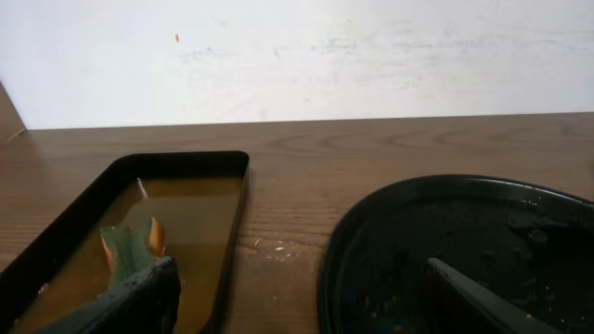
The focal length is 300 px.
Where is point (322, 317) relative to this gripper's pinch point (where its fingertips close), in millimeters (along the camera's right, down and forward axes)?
(19, 87, 146)

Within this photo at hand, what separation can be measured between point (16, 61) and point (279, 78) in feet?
1.600

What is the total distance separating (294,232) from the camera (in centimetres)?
34.3

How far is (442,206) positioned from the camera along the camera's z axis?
1.201 feet

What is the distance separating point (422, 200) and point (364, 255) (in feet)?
0.400

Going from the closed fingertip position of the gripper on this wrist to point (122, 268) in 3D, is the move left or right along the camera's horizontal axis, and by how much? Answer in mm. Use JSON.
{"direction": "left", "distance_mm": 157}

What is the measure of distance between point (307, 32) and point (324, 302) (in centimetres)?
44.2

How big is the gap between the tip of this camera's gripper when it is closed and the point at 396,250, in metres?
0.243

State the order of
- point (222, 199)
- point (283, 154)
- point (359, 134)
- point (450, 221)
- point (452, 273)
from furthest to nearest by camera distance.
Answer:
point (359, 134) → point (283, 154) → point (222, 199) → point (450, 221) → point (452, 273)

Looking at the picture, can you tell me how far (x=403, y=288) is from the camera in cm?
27.2

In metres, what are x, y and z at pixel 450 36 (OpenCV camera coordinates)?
(0.267, -0.234, 0.532)

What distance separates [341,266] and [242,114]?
15.85 inches

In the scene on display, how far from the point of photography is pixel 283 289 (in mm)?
278

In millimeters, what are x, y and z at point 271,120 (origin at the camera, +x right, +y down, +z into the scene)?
(-58, -96, 610)

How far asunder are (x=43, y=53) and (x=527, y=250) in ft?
2.620

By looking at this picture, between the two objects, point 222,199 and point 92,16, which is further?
point 92,16

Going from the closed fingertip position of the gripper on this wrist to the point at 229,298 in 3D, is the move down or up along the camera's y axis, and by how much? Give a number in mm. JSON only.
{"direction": "down", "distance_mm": 85}

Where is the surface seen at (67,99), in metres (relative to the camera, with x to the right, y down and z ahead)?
(-0.461, -0.135, 0.590)

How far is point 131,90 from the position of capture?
58.3 centimetres

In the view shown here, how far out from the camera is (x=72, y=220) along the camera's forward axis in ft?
1.068

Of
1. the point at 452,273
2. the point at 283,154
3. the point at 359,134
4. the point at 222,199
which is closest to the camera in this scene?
the point at 452,273

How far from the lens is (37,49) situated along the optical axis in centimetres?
54.2

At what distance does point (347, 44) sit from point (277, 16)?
13.1 cm

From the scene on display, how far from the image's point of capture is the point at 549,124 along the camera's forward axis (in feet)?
1.854

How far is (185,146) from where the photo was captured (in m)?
0.536

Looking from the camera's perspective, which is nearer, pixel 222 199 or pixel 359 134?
pixel 222 199
